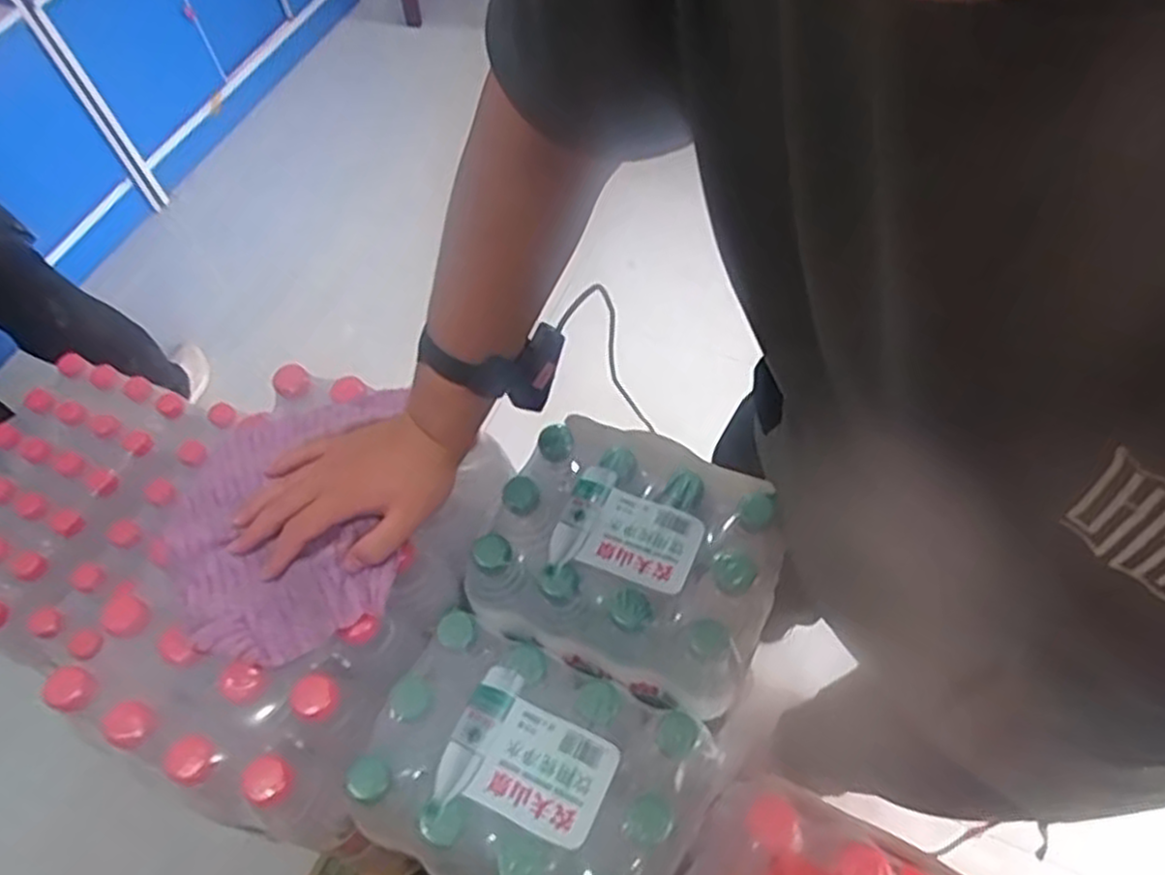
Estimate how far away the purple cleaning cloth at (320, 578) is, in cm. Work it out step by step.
Opposite edges: (284, 410), (284, 664)
True size: about 20.6 cm
Apparent size = 664 - 410 = 254 px
Focal length: about 770 px
Distance from the camera = focal length * true size / apparent size = 770 * 20.6 / 254 = 62.4 cm
